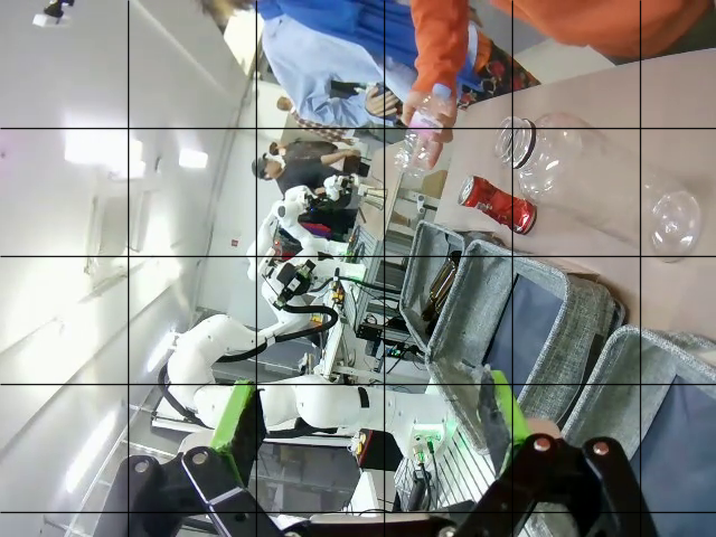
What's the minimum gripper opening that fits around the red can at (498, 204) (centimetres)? 5.1 cm.
